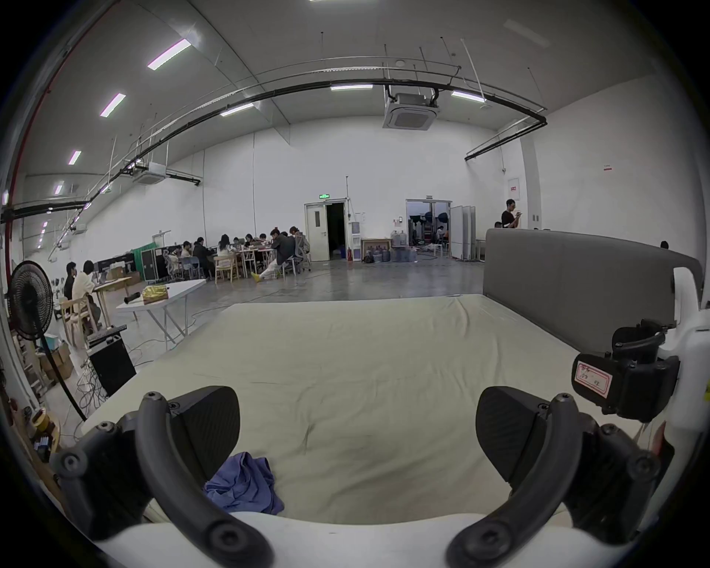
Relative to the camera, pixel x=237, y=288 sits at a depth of 14.0 ft.
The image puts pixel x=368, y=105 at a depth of 17.3 ft.
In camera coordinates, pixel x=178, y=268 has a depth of 16.8 ft.
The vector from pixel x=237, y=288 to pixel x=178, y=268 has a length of 10.3 ft.
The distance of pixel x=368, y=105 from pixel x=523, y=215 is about 21.2 ft.
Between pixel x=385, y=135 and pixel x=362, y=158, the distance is 4.1 ft.
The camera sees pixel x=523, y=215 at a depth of 18.4 ft.
